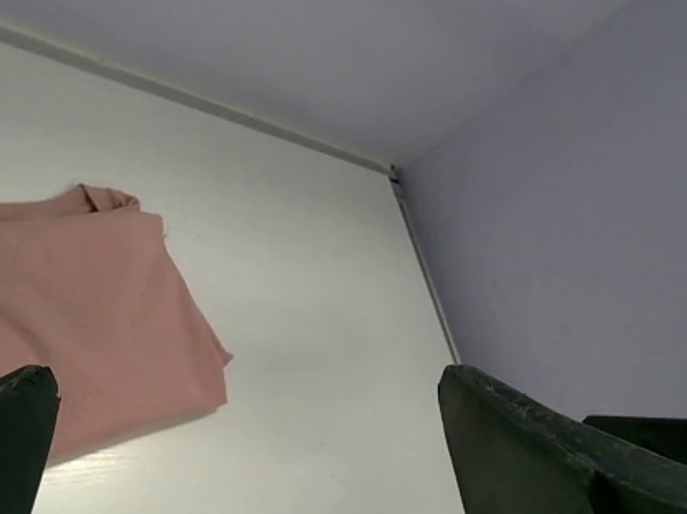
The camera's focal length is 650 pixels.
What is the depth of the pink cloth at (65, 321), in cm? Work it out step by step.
Actual span: about 21.9 cm
Edges: (23, 202), (109, 443)
Span in pixels = sqrt((109 - 23)^2 + (443 - 202)^2) = 256 px
Depth = focal length * actual span / span in pixels = 650 * 21.9 / 256 = 55.6 cm
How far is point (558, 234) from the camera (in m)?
0.881
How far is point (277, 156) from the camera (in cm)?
85.0
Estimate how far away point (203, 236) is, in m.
0.690
